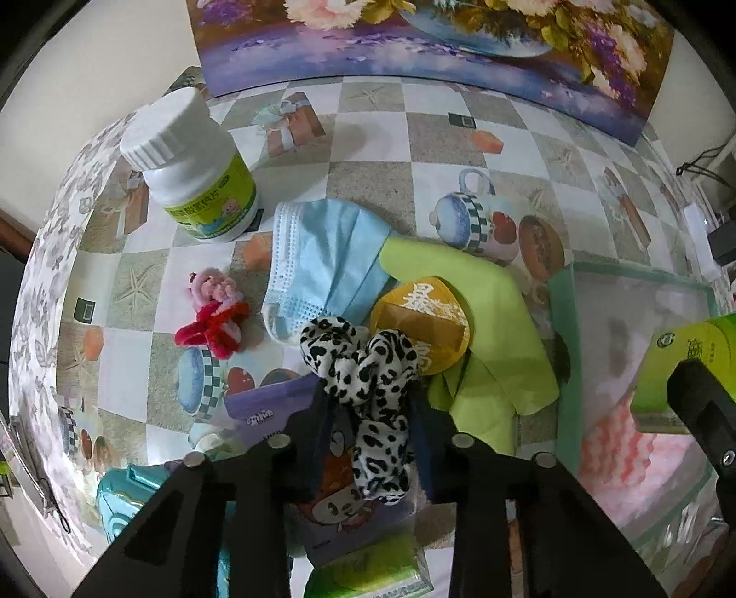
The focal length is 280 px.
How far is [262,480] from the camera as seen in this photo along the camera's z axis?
61mm

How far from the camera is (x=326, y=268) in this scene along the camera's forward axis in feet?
0.49

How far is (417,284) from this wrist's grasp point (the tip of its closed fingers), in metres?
0.06

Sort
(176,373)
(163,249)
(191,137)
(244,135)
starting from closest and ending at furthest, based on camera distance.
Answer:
(191,137) < (176,373) < (163,249) < (244,135)

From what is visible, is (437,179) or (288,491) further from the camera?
(437,179)

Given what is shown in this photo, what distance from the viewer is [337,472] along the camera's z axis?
11.6cm

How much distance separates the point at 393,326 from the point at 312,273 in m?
0.05

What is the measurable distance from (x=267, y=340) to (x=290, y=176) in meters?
0.12

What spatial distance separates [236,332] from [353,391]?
0.289ft

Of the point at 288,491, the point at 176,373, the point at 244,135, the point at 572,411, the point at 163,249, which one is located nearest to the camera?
the point at 288,491

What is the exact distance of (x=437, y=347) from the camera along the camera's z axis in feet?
0.46

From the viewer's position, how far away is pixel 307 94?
221 mm

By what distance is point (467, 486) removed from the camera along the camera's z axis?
0.199ft

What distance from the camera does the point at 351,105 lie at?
0.694ft

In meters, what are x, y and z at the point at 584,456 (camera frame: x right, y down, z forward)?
(0.132, 0.085, 0.117)

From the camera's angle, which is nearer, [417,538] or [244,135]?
[417,538]

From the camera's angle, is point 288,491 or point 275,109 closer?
point 288,491

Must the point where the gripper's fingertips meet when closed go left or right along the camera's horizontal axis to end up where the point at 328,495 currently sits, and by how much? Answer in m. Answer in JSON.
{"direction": "left", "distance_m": 0.018}

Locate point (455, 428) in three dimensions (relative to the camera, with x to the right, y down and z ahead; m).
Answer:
(0.030, 0.038, 0.087)

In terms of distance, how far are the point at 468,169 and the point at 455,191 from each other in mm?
29

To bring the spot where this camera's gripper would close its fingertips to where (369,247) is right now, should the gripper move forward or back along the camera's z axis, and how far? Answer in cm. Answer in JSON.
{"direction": "forward", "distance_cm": 2.4}

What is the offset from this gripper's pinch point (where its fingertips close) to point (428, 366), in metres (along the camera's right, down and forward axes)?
(0.032, -0.009, 0.008)

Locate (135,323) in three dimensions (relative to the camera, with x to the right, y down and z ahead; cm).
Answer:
(-17.8, 0.6, 16.4)

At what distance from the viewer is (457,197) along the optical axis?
18.3 cm

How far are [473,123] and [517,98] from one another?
0.369 ft

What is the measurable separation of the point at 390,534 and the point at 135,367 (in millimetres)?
208

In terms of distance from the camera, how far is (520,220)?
0.18 m
